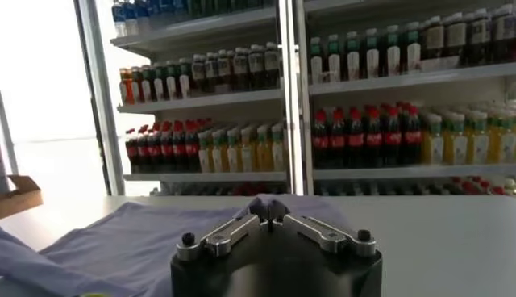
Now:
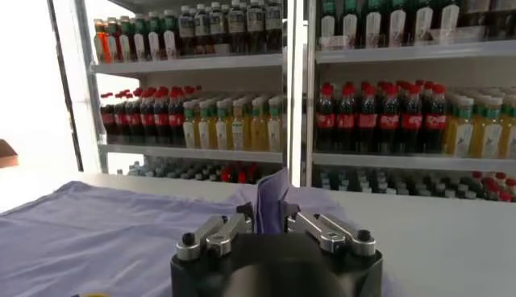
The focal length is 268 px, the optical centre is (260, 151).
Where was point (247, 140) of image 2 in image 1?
[255, 163]
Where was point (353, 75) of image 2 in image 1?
[342, 102]
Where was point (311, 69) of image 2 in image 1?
[305, 99]
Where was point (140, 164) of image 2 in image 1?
[159, 190]
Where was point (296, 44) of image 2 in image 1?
[291, 80]
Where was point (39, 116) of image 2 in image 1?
[60, 153]
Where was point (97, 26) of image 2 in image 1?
[122, 74]
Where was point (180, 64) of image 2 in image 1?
[194, 101]
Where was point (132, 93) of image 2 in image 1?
[152, 128]
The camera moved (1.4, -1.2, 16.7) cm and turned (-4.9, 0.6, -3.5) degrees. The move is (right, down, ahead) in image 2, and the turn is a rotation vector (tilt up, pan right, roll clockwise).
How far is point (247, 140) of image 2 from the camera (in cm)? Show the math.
In image 1: (255, 163)
Lens distortion: small
Corrected for the turn = (255, 163) rotated by (4.9, -0.6, 3.5) degrees = (252, 140)
Shift in x = 252 - 247 = 5 px, too small to triangulate
Depth ≈ 106.9 cm
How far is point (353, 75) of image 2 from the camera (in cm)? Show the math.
In image 1: (342, 102)
Lens distortion: small
Corrected for the turn = (342, 102) rotated by (4.9, -0.6, 3.5) degrees = (344, 83)
Shift in x = 344 - 353 = -9 px, too small to triangulate
Depth ≈ 119.9 cm
